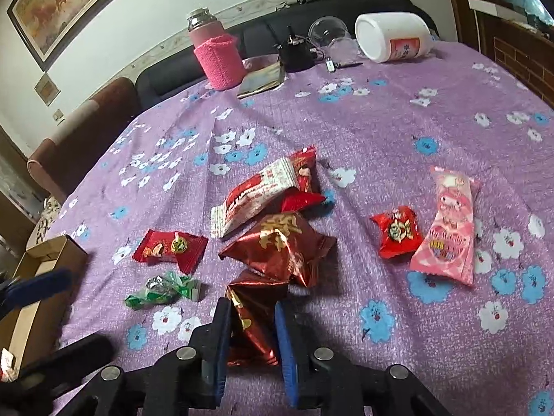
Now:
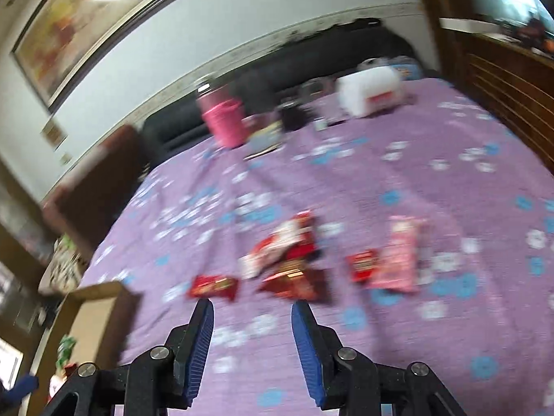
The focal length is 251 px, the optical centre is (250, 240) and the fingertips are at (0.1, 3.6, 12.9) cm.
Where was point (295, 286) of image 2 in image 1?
[282, 257]
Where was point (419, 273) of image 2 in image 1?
[476, 255]
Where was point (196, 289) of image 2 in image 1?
[148, 250]
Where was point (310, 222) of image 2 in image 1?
[311, 163]
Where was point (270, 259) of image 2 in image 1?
[248, 210]
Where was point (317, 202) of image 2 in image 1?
[323, 141]
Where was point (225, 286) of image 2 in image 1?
[183, 246]
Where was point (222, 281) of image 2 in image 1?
[180, 240]
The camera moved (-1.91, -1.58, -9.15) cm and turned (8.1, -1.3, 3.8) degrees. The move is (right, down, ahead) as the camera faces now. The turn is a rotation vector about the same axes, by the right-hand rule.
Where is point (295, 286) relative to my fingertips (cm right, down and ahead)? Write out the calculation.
In image 1: (282, 257)
Lens distortion: small
Without the rotation = (282, 257) rotated by (-8.1, 1.3, -3.8) degrees = (291, 291)
Shift in y = 291 - 286 = 5 px, too small to triangulate
Depth by eye ~ 22.1 cm
Right of the camera = (x - centre x) * depth / focal length = (295 - 250) * 22.1 / 251 = 4.0 cm
Down from the camera = (y - centre y) * depth / focal length = (286 - 240) * 22.1 / 251 = 4.1 cm
Offset = (right, down, depth) - fingertips = (4.0, 4.1, 22.1) - (0.1, 3.6, 12.9) = (3.9, 0.5, 9.2) cm
Between the fingers? no
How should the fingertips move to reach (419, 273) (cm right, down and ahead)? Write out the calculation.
In image 1: (476, 255)
Lens distortion: too large to triangulate
Depth by eye ~ 19.0 cm
Right of the camera ~ 15.4 cm
Down from the camera ~ 3.0 cm
Offset = (right, down, depth) - fingertips = (15.4, 3.0, 19.0) - (0.1, 3.6, 12.9) = (15.3, -0.6, 6.1) cm
Between the fingers? no
